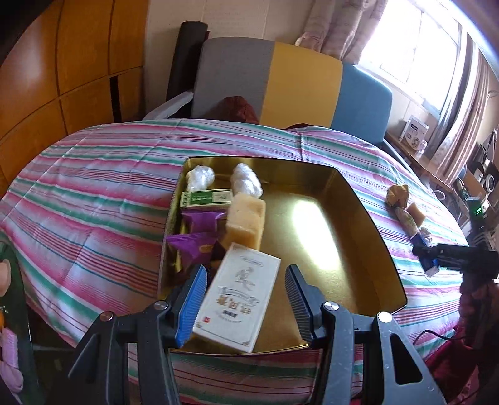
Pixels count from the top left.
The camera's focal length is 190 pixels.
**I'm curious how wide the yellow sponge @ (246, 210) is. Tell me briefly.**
3.8 cm or so.

